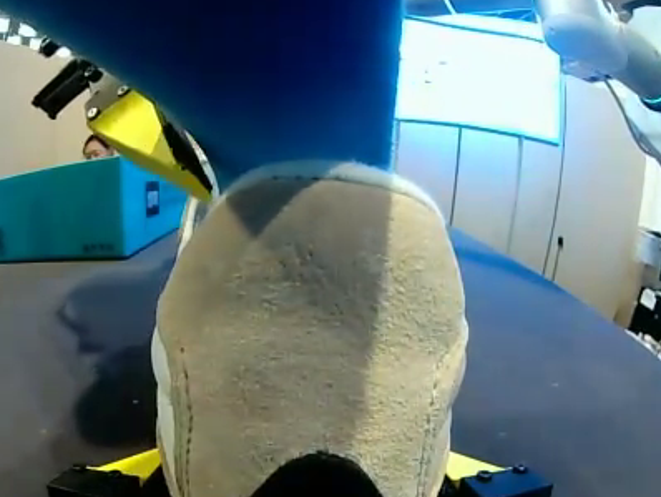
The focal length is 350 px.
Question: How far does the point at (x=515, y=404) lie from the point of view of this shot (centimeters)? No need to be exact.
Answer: 18 centimeters, roughly.

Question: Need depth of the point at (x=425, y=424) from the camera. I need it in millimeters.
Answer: Estimated at 64 millimeters.

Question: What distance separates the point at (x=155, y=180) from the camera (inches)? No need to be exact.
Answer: Somewhere near 20 inches.

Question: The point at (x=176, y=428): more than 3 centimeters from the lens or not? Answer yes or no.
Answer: yes

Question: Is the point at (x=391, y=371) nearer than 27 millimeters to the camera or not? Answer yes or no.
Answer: no

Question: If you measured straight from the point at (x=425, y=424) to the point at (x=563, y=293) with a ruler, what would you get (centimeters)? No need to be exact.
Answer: About 49 centimeters apart.

